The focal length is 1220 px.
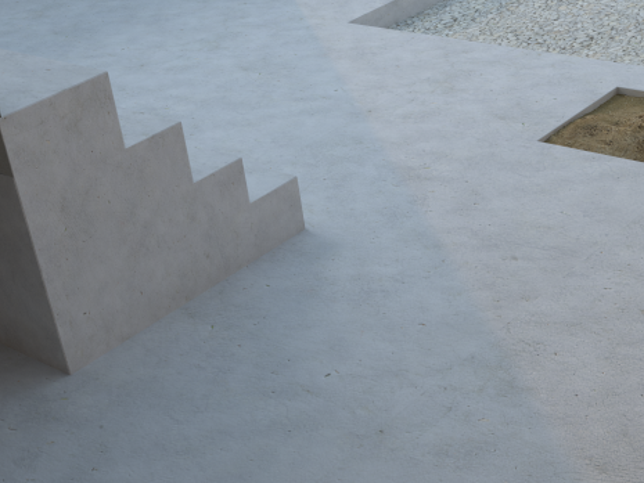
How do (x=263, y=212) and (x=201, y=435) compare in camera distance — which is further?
(x=263, y=212)

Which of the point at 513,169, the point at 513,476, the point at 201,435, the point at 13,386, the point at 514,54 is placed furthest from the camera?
the point at 514,54

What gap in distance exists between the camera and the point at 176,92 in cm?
512

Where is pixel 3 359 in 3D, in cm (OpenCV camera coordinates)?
(-87, 32, 338)

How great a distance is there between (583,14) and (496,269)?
259 centimetres

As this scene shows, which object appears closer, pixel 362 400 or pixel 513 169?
pixel 362 400

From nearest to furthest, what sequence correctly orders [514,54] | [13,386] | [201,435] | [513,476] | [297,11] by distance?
[513,476]
[201,435]
[13,386]
[514,54]
[297,11]

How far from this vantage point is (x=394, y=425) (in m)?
2.86

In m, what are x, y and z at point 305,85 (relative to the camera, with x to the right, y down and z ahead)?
(-0.07, -0.63, 4.99)

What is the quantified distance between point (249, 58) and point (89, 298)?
234 cm

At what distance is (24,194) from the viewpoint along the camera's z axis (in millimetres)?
3031

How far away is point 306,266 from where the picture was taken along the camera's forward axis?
3.62 meters

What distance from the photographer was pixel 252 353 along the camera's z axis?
3.23m

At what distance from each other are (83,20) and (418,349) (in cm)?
370

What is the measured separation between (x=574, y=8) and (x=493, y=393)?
329cm

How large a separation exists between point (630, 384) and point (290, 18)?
11.1ft

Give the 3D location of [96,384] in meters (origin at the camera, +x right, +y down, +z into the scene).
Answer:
(-0.59, 0.37, 3.21)

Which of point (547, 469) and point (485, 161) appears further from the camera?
point (485, 161)

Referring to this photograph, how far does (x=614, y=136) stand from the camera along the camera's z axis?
4.12 m

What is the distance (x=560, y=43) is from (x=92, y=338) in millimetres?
2890

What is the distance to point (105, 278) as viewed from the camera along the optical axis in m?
3.28

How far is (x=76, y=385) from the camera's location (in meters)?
3.21

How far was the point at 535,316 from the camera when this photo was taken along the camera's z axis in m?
3.21
